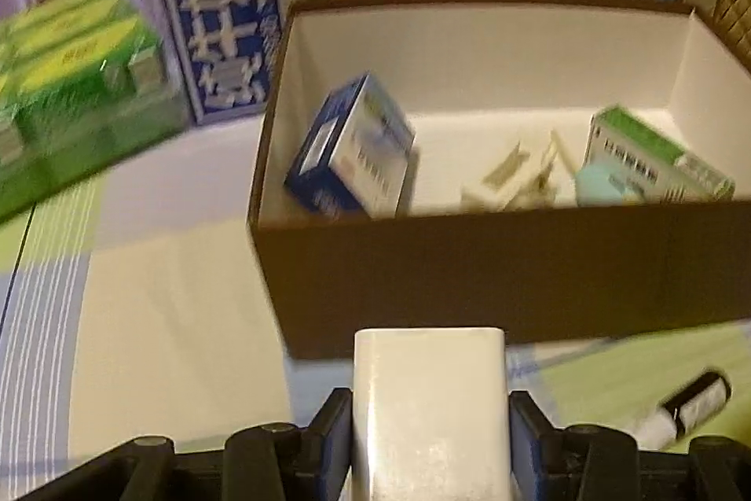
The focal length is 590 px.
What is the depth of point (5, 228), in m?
0.41
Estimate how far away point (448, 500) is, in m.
0.13
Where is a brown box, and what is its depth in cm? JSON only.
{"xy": [549, 264], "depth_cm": 29.4}
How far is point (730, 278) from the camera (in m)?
0.32
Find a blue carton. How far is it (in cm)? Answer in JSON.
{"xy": [353, 154], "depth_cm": 36.2}
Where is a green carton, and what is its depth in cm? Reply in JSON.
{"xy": [655, 158], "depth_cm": 39.1}
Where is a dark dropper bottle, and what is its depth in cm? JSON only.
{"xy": [686, 410], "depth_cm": 30.1}
